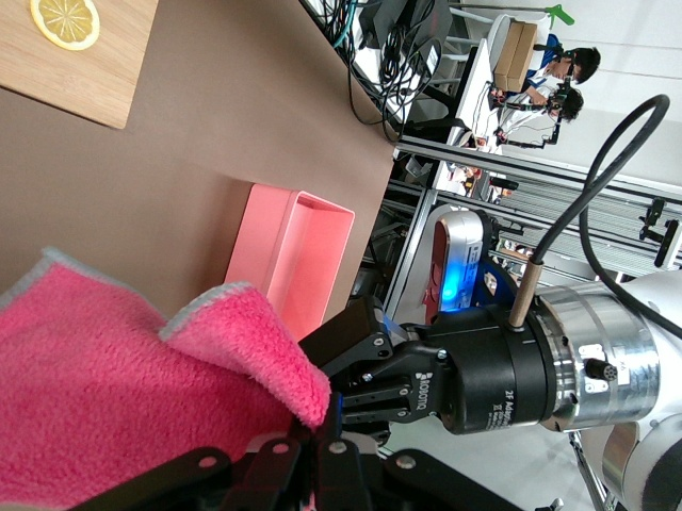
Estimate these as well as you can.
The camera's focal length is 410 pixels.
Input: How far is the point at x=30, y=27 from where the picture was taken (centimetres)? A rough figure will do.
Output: 38 cm
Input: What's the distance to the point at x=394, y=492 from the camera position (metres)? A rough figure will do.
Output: 0.11 m
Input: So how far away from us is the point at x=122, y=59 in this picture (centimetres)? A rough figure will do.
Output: 46 cm
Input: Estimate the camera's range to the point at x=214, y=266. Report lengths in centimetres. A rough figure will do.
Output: 71 cm
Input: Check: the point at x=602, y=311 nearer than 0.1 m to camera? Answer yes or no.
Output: No
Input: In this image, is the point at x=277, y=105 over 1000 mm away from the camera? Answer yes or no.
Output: No
